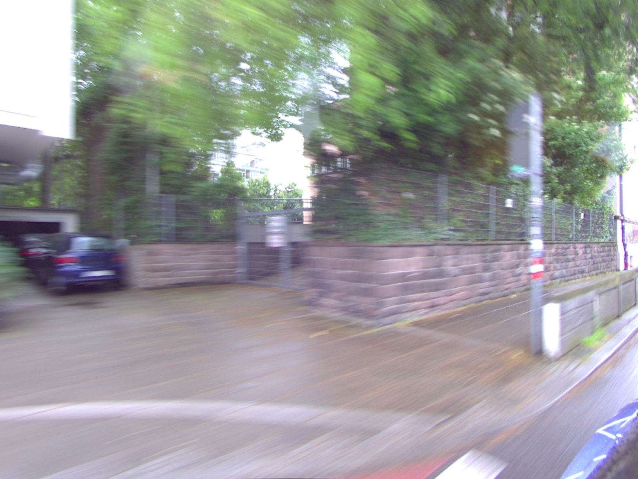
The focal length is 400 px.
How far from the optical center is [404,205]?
7196 mm

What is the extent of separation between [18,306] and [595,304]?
34.2 ft

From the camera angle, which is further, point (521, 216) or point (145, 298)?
point (521, 216)

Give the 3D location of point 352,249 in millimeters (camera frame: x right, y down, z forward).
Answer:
(584, 171, 7038)

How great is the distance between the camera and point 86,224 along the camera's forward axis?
1533 cm

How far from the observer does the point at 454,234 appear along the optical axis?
27.1 feet

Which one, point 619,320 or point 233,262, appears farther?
point 233,262

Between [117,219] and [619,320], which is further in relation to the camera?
[117,219]

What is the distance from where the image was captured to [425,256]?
24.7ft

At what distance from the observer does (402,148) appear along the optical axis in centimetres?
674

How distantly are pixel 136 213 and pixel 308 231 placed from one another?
6.22m

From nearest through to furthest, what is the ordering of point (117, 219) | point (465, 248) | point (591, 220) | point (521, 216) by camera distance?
point (465, 248) → point (521, 216) → point (117, 219) → point (591, 220)

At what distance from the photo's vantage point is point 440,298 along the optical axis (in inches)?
312

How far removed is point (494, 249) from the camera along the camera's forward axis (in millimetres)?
9655

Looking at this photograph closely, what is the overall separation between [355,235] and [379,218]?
520mm

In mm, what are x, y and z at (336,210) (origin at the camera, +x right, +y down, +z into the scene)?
(324, -520, 7412)

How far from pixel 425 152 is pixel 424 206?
1.25 metres

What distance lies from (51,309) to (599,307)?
9.73 m

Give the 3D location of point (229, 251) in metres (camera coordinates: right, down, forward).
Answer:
(-2.72, 0.34, 11.85)

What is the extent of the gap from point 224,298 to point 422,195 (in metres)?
4.89

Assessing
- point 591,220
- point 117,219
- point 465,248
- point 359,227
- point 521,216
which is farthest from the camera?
point 591,220

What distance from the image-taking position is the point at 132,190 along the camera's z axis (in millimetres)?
11732

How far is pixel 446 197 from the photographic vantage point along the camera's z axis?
8.32 meters
